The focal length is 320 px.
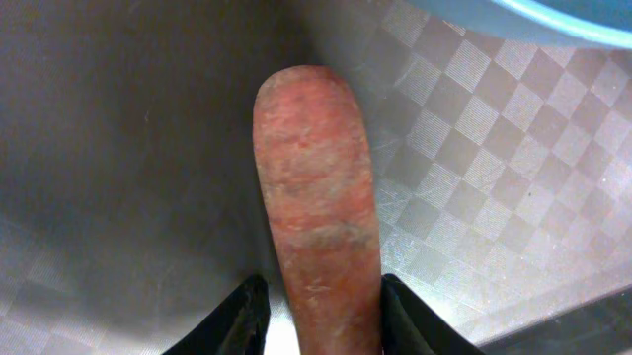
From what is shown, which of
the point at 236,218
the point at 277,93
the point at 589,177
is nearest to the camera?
the point at 277,93

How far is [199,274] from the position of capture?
95 mm

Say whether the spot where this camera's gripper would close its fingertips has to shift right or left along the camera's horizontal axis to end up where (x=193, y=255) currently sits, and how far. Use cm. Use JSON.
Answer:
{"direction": "left", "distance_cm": 3.6}

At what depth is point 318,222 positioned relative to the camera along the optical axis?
7.3cm

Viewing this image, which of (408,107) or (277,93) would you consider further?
(408,107)

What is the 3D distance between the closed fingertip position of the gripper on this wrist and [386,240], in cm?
2.8

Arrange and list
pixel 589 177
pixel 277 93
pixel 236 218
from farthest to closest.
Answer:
pixel 589 177, pixel 236 218, pixel 277 93

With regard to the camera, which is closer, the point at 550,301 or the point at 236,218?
the point at 236,218

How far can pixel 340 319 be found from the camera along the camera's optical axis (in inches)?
3.02

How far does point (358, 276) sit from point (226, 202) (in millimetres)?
43

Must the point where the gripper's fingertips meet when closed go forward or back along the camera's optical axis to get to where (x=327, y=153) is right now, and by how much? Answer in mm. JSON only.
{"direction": "back", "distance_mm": 24}

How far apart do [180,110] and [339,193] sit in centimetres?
4.9

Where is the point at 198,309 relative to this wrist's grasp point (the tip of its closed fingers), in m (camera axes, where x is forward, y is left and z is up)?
(0.002, 0.035, -0.006)

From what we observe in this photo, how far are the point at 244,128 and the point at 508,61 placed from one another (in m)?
0.086

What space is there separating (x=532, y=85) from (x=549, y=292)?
7.8cm

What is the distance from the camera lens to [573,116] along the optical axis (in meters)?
0.110

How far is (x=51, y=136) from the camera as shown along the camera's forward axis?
0.270 feet

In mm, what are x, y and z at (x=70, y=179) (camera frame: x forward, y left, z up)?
(85, 66, 0)

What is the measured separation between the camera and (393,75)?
96 mm

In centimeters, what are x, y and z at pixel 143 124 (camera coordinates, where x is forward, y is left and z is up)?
(8.6, 4.7, 1.4)

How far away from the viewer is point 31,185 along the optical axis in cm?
8.3

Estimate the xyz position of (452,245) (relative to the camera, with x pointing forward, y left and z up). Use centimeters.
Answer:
(10.9, -4.6, -2.3)

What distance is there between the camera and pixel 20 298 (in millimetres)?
88

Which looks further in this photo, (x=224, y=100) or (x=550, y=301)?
(x=550, y=301)

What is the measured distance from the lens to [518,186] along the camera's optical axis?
11.0 centimetres

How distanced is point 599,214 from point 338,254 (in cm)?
11.1

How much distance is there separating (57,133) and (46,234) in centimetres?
2.8
